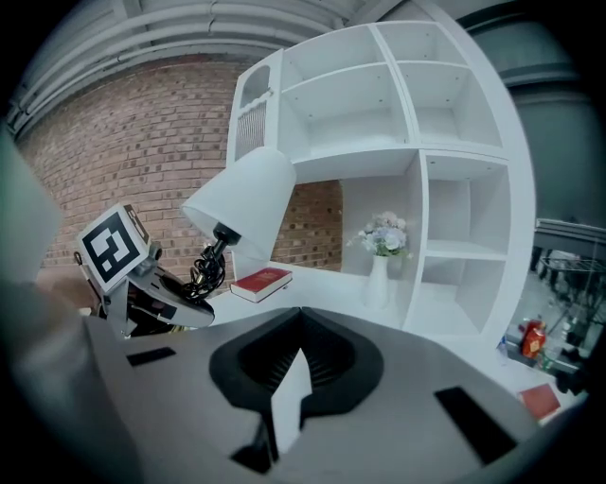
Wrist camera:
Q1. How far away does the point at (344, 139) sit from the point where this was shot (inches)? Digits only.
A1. 21.1

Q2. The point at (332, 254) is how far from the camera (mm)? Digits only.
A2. 1160

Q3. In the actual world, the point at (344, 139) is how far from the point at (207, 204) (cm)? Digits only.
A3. 62.5

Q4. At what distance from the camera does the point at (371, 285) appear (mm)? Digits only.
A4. 471

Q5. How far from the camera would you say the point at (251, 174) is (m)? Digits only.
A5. 0.184

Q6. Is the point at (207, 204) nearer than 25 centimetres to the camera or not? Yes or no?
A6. yes

